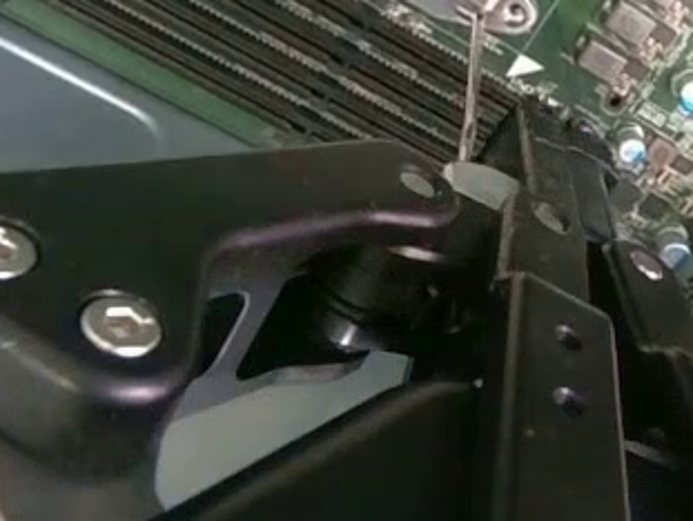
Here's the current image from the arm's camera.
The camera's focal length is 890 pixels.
Distance of point column 3, row 421 from the lens? Answer in millimeters.
72

depth of point column 362, row 488
Answer in millimeters.
73

What's the z-distance of point column 313, row 70 from the camera? Answer in millimeters.
209

please estimate depth for point column 433, row 444
Answer in millimeters.
81

Where along the depth axis is the thin locking lever at column 469, row 65, counting from the camera? Answer in millimeters.
200

Can you measure point column 313, row 70 to the thin locking lever at column 469, row 65? Answer in millimeters.
37

Estimate the distance from the camera to point column 119, row 274. Answer in millimeters.
78

Tell me the distance from the camera to point column 88, row 223. Answer in millimeters.
82

